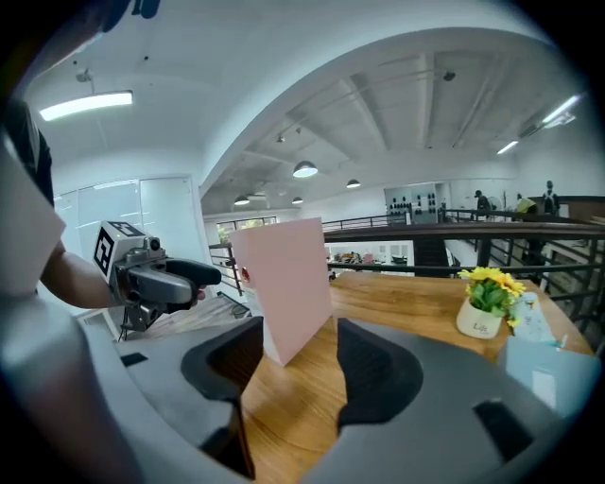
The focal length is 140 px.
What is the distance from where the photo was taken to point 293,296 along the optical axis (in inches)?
12.00

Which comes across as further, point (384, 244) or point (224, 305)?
point (384, 244)

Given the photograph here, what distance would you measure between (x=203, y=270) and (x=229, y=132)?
1.940 metres

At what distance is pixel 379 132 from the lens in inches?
130.09

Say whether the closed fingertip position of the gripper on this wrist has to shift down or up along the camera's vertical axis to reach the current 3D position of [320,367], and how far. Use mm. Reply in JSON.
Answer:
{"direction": "down", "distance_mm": 215}

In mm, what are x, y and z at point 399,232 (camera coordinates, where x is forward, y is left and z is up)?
(650, -498, 84)

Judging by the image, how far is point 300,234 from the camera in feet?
1.050

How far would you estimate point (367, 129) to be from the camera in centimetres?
326.5

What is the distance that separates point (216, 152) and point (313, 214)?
643.2cm

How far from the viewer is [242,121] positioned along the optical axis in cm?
112.4

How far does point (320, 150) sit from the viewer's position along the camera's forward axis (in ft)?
13.893

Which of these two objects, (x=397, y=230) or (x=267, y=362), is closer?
(x=267, y=362)

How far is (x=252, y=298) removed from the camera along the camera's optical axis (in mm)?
256

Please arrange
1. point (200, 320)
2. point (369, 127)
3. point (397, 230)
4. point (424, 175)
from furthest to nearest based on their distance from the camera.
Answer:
point (424, 175) → point (369, 127) → point (200, 320) → point (397, 230)

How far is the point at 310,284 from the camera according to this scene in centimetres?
35.2

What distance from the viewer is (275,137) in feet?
10.288

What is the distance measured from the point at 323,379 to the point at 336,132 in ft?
16.232

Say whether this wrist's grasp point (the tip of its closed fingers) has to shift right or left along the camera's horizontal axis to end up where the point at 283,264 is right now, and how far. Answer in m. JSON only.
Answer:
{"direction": "left", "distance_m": 0.031}

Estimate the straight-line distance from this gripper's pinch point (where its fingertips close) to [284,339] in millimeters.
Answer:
231

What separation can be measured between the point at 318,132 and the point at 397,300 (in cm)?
435.0

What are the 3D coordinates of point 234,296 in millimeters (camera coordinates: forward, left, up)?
(2259, 1160, -825)

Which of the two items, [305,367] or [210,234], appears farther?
[210,234]

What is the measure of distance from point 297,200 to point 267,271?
276.12 inches

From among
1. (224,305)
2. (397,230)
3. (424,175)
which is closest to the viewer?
(397,230)

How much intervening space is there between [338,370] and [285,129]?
4.108 metres

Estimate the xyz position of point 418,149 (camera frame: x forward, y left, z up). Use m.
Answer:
(3.936, -4.458, 3.799)

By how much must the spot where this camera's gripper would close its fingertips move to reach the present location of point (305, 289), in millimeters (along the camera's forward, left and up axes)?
(232, -15, -47)
